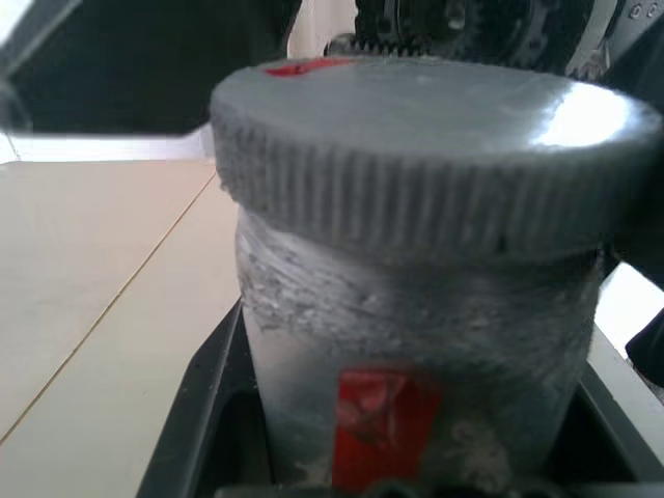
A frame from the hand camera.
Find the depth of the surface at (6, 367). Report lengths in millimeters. 284 mm
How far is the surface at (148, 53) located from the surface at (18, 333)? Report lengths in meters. 0.342 m
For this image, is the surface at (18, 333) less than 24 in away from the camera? yes
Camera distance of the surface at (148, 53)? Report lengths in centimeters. 6.6 cm
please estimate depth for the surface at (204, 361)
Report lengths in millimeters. 66 mm
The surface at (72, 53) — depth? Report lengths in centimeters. 5.7 cm
